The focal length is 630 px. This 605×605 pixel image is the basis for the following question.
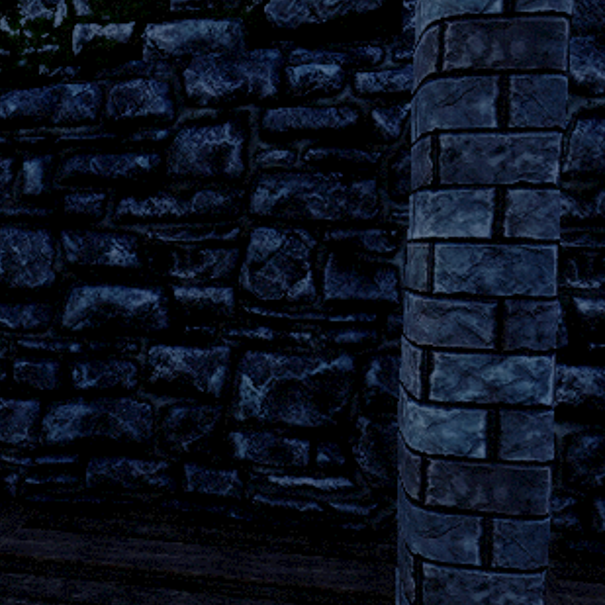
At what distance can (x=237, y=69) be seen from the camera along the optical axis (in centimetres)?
413

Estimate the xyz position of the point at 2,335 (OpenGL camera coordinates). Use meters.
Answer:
(-2.03, -0.23, -3.98)

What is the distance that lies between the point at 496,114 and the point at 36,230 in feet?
10.4

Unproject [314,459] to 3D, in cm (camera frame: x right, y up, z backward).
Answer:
(4, -95, -392)

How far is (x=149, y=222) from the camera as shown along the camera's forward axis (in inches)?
158

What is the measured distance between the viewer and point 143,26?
14.0 ft

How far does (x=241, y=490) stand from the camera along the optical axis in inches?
156

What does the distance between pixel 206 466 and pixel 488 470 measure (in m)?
2.48

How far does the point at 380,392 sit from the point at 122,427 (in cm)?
164

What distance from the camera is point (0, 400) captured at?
3939 millimetres

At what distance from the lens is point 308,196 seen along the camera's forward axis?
3.84 meters

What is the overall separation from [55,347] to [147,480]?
1049mm

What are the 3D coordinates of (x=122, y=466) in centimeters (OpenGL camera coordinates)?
(-118, -107, -398)

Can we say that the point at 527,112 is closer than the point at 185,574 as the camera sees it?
Yes

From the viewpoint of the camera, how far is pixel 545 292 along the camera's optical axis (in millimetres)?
1846

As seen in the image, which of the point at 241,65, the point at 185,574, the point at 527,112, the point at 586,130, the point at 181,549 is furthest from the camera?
the point at 241,65

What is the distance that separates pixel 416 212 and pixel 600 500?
271 centimetres

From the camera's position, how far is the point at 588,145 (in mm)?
3852

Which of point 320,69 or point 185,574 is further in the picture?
point 320,69

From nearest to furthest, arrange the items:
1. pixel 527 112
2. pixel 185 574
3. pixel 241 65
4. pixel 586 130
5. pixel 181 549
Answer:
pixel 527 112 < pixel 185 574 < pixel 181 549 < pixel 586 130 < pixel 241 65

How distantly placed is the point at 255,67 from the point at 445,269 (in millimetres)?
2774

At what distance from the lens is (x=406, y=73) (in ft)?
12.9

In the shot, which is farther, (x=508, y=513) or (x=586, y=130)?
(x=586, y=130)
